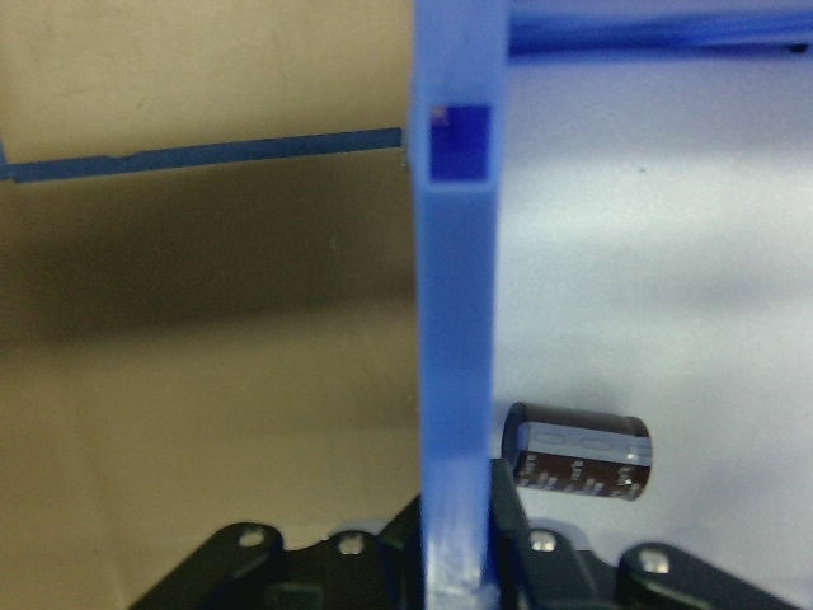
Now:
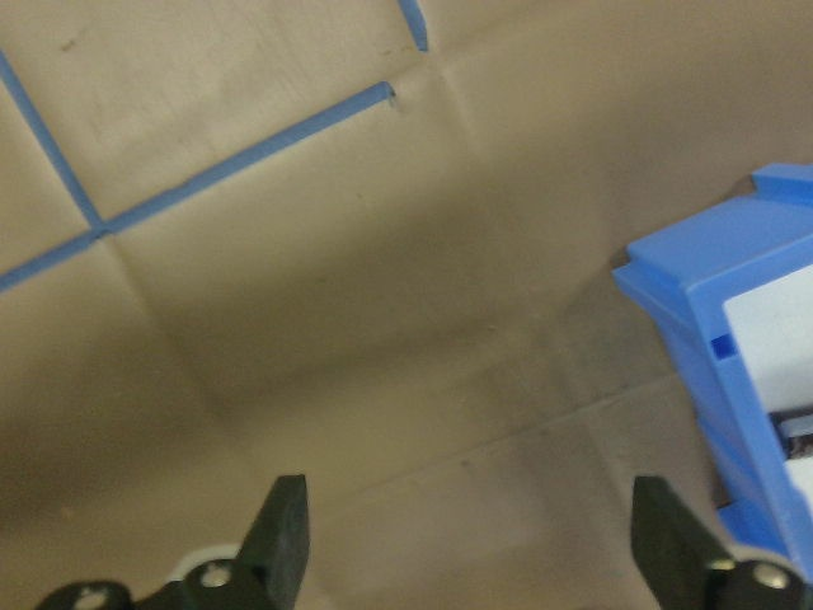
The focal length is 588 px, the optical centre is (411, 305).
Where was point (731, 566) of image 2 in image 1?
on the gripper
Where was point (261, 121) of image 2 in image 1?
[242, 115]
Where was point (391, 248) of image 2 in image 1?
[345, 301]
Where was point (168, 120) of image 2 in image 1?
[127, 72]
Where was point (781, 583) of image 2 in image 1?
on the gripper
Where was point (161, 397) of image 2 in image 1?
[18, 380]
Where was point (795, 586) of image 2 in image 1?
on the gripper
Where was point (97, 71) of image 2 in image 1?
out of view
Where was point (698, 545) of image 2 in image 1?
on the gripper
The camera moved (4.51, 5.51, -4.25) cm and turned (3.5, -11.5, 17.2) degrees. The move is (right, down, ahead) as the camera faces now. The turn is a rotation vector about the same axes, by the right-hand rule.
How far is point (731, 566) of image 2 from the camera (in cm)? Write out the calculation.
Match in image 1: it moves with the camera, so can't triangulate
Depth ≈ 10.5 cm
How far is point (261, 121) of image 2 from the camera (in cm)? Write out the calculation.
Match in image 1: (242, 115)
Lens distortion: small
With the camera's turn undone = (242, 115) rotated by (-3.5, 11.5, -17.2) degrees = (324, 199)
Parallax in y = 199 − 121 = 78 px
Pixels from centre = 199 − 305 = -106 px
Depth = (focal length × move down − pixels from centre × move ahead) / parallax = (588 × 5.51 − (-106) × (-4.25)) / 78 = (3239.88 − 450.5) / 78 = 2789.38 / 78 = 35.8 cm
